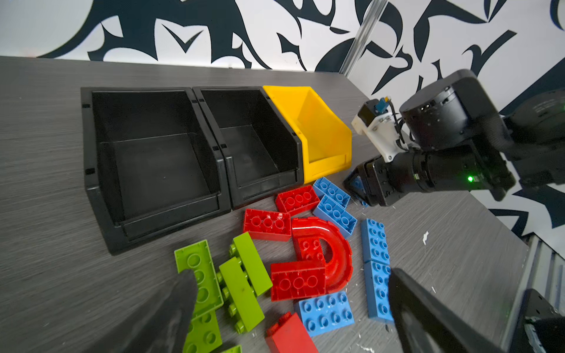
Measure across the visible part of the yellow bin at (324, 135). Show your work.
Real span ~ 19.4 cm
Edges: (297, 86), (334, 172)
Span in the image = sqrt((334 - 297)**2 + (172 - 86)**2) = 94 px
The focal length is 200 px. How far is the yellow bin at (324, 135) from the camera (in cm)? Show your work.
Distance from the camera = focal length * real span / span in the image = 200 * 19.4 / 94 = 41.3 cm
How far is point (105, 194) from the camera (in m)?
0.191
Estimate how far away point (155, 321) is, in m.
0.068
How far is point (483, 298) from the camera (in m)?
0.332
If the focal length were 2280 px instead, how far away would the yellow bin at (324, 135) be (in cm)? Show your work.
Distance from the camera = focal length * real span / span in the image = 2280 * 19.4 / 94 = 470.6 cm
